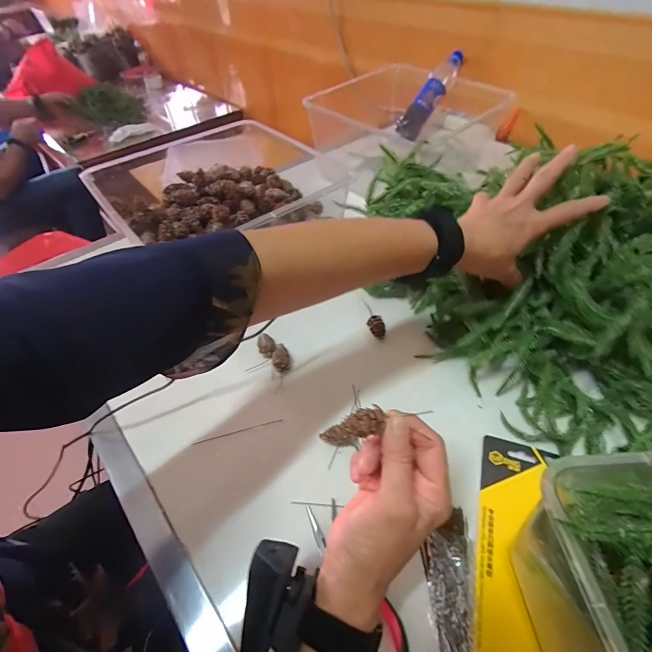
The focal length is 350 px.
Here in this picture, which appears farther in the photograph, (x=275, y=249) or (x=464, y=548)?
(x=464, y=548)

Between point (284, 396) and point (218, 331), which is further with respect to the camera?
point (284, 396)

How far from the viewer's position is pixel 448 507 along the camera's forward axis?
0.243 metres

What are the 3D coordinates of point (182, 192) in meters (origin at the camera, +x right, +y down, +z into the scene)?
(-0.227, -0.211, 0.548)

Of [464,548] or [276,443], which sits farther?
[276,443]

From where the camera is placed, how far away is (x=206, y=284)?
21.8 centimetres

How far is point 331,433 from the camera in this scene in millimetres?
371

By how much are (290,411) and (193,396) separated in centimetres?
12.2

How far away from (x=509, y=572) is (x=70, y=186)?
169.6cm

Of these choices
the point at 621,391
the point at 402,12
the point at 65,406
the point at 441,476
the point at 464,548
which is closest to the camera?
the point at 65,406

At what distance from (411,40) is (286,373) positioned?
105.7cm

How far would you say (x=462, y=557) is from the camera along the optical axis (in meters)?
0.302

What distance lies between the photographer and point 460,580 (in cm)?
29.1

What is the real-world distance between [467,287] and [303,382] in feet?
0.767

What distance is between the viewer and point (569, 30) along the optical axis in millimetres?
749

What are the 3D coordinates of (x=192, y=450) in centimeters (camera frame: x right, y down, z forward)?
(-14.6, 13.7, 37.9)

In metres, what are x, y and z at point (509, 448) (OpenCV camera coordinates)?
(0.196, 0.130, 0.369)

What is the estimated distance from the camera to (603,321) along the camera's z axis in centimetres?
34.7

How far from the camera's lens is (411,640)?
279 mm

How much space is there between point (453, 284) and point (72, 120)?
1.917 metres

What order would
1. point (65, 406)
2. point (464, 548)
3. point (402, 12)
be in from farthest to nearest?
point (402, 12)
point (464, 548)
point (65, 406)

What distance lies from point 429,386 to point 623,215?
0.978 feet

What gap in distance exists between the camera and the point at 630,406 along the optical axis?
37.8 cm
